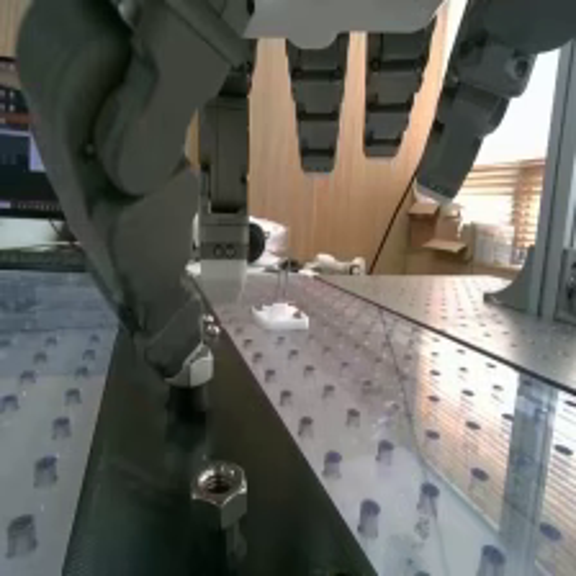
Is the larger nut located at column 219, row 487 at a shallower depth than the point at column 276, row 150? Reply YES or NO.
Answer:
YES
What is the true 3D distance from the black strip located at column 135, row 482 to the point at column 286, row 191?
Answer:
272.5cm
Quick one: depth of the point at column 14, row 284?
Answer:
36.5cm
